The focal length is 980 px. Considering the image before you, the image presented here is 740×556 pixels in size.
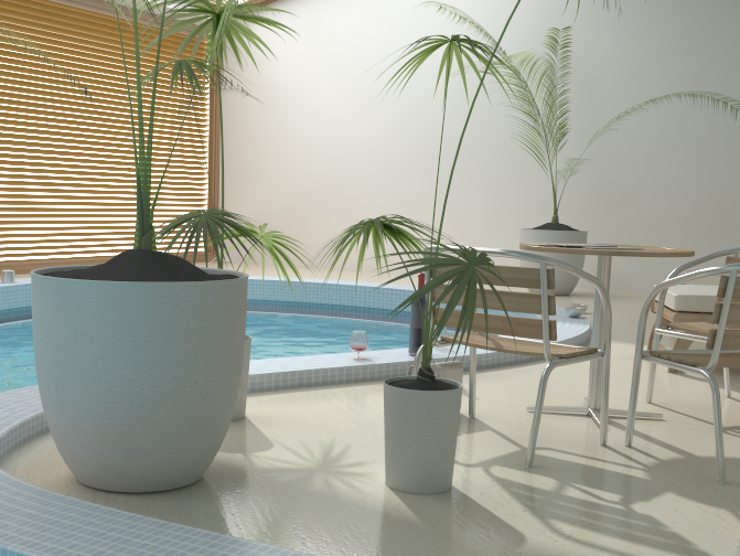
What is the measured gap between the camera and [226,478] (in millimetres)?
3050

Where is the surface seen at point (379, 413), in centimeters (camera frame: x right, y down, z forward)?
(4, 57, 411)

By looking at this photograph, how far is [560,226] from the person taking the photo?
982 centimetres

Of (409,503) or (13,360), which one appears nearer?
(409,503)

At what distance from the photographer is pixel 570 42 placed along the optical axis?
10.4m

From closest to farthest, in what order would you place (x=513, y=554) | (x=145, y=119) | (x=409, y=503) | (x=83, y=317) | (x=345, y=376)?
(x=513, y=554) → (x=83, y=317) → (x=409, y=503) → (x=345, y=376) → (x=145, y=119)

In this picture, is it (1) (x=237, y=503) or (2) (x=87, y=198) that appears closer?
(1) (x=237, y=503)

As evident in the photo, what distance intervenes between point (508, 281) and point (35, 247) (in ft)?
26.8

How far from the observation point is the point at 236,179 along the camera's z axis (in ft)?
42.2

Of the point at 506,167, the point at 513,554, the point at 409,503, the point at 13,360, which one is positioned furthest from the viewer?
the point at 506,167

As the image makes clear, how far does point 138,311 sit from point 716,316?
190 cm

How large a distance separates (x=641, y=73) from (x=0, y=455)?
8.72 metres

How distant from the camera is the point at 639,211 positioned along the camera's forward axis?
10.5 m

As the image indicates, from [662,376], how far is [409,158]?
6.74 meters

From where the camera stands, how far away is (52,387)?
277cm

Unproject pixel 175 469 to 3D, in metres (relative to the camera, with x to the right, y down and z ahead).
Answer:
(-0.57, 0.56, 2.83)

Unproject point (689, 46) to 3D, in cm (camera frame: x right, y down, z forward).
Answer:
(319, -231, 1017)

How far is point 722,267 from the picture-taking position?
10.8 ft

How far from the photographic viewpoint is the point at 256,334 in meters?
8.11

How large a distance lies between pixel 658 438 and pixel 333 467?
1.39m

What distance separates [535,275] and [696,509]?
923 millimetres

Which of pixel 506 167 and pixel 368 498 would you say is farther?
pixel 506 167

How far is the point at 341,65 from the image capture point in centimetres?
1203
